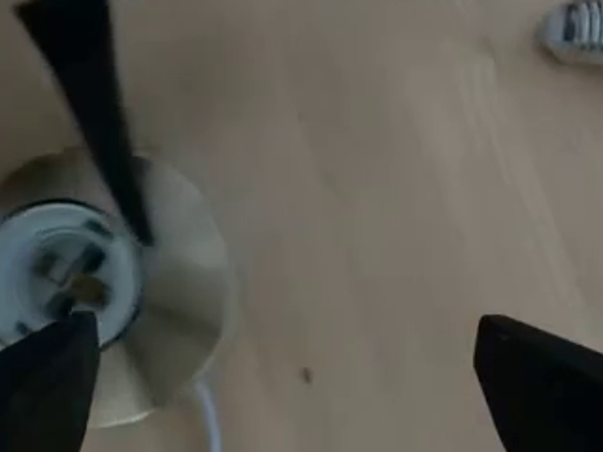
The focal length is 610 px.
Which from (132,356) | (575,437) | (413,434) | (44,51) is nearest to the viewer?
(575,437)

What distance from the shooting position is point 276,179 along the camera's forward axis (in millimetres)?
224

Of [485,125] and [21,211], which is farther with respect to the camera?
[485,125]

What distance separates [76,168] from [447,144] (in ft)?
0.45

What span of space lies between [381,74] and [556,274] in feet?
0.32

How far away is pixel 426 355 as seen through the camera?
228 millimetres

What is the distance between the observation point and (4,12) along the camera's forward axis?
0.21 metres

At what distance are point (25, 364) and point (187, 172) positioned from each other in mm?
142

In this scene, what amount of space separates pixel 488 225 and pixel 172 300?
0.12m

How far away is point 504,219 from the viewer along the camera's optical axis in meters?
0.24

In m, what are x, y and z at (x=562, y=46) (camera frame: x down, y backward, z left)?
(-0.068, -0.246, -0.098)

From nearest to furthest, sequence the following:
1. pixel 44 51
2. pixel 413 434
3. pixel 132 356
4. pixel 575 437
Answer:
pixel 575 437 → pixel 44 51 → pixel 132 356 → pixel 413 434

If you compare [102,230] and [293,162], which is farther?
[293,162]

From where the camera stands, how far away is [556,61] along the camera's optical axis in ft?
0.81

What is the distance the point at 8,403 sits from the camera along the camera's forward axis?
71 mm

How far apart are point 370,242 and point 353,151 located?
34mm

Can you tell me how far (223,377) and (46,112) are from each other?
114mm

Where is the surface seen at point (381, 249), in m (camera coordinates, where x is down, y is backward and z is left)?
(0.009, -0.229, -0.028)

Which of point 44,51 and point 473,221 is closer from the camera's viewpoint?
point 44,51

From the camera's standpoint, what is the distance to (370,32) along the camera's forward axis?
0.774 feet

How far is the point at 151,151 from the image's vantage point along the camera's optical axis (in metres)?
0.22

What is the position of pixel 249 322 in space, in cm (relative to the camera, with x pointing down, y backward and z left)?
(3.4, -21.8, 1.9)

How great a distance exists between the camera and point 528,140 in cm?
24.3
